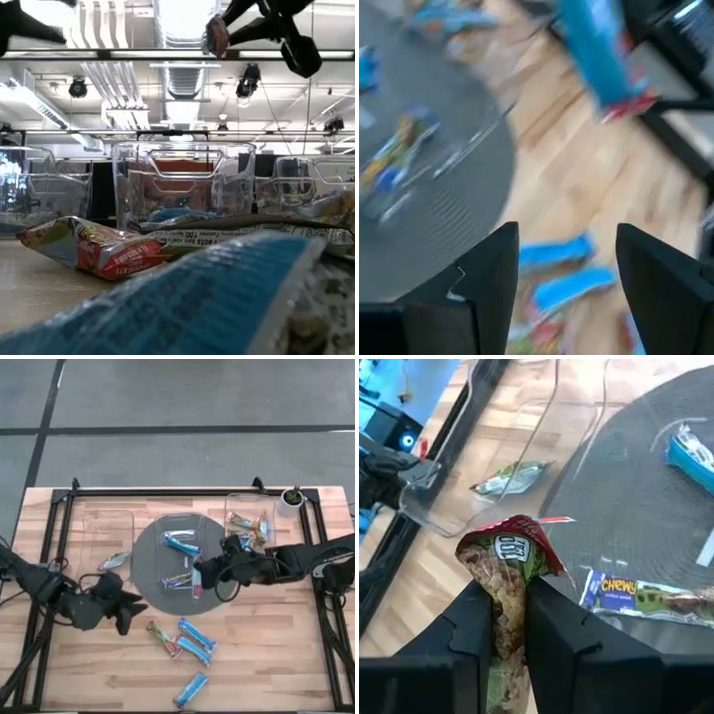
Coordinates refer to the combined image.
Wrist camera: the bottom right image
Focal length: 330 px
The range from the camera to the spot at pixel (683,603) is 27 cm.
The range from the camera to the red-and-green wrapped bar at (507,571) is 9 cm.
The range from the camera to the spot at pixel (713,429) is 34 cm.
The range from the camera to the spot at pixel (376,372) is 327 cm.
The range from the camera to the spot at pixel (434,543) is 53 cm.
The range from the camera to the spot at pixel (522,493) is 45 cm.
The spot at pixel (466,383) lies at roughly 62 cm from the camera.
